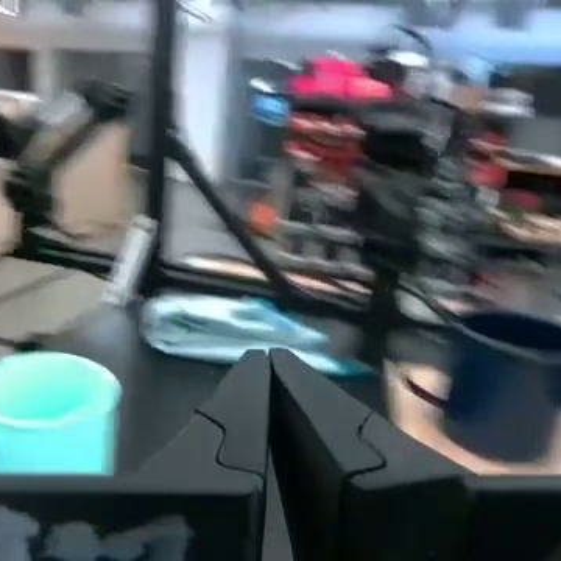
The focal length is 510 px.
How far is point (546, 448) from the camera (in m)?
0.35
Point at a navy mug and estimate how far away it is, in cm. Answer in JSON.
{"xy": [519, 356], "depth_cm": 32.8}
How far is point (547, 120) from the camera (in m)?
3.28
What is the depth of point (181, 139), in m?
0.77
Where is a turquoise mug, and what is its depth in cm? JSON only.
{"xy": [42, 396], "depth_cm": 34.8}
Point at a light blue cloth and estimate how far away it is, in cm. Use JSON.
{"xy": [204, 328], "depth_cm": 58.7}
